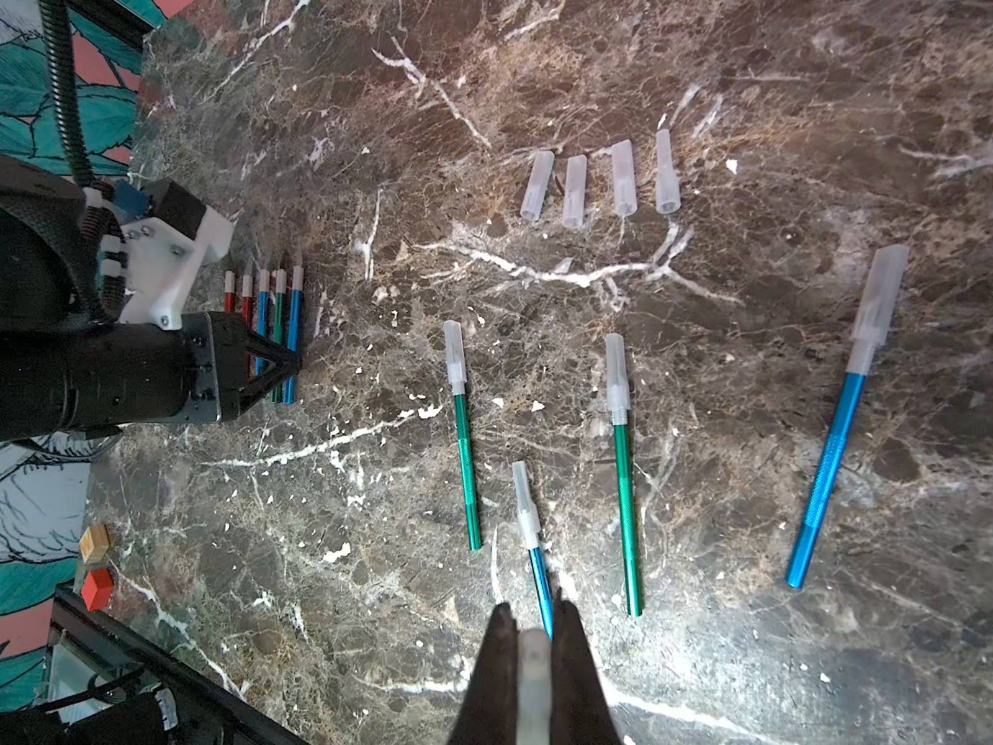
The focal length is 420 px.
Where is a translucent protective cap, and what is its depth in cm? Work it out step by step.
Location: (453, 334)
Edge pixels: (452, 320), (458, 394)
Span in pixels = sqrt((458 - 452)^2 + (394 - 320)^2) = 74 px
Physical span: about 4.8 cm
Distance from the camera = focal length * physical span / span in pixels = 420 * 4.8 / 74 = 27.2 cm
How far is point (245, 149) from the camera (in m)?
0.44
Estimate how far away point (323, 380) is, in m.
0.35
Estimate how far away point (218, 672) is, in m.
0.38
